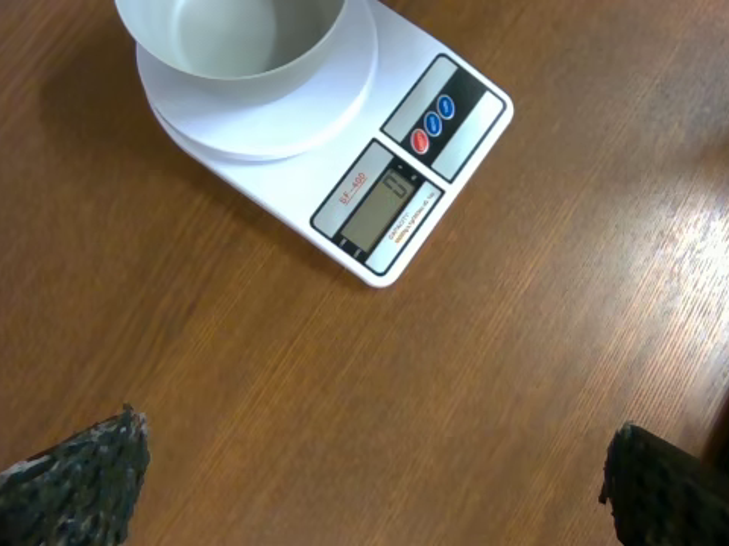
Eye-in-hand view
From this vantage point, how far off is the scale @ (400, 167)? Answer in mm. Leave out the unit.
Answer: 303
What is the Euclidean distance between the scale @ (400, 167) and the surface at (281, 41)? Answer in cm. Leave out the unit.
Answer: 10.0
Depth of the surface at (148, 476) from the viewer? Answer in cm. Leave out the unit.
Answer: 29.0
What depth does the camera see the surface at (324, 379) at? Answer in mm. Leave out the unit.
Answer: 300
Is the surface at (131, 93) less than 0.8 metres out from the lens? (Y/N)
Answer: Y
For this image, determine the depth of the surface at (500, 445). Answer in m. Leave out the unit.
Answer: 0.293
